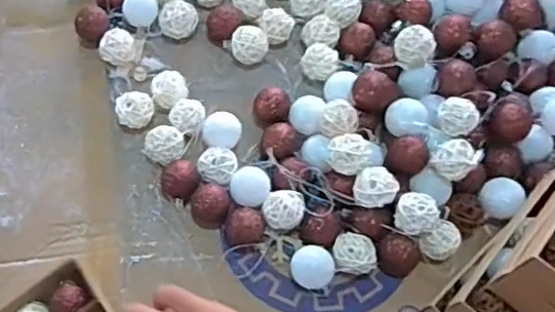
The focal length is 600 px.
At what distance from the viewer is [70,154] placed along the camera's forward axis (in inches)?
23.23

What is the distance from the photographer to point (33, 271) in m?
0.53

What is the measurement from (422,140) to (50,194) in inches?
14.46

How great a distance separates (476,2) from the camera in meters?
0.69

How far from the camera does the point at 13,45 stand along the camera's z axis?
627mm

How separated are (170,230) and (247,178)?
0.300 ft

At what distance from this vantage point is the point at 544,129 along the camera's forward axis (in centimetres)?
64.4

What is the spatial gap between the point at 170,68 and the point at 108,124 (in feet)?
0.30

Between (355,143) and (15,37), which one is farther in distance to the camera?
(15,37)

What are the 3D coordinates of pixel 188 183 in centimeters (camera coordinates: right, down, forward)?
(-8.9, 2.7, 58.0)

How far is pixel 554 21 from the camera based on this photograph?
72.7cm

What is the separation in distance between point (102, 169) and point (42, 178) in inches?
2.38

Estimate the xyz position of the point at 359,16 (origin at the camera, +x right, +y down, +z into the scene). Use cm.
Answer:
(8.5, -15.3, 68.9)

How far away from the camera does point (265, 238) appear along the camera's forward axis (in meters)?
0.57

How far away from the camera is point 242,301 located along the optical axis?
1.853ft

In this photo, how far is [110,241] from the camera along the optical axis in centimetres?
56.1

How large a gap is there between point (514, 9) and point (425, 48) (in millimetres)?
119

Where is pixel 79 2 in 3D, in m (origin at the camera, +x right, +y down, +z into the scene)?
(-0.227, -0.176, 0.659)

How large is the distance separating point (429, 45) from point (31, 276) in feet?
1.47
